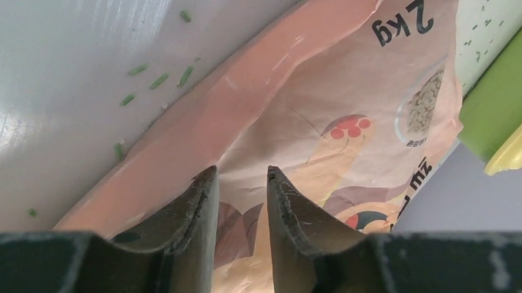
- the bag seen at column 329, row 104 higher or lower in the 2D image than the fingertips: higher
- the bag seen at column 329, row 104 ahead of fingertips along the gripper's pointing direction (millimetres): 29
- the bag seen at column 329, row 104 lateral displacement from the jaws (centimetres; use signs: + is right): 4.1
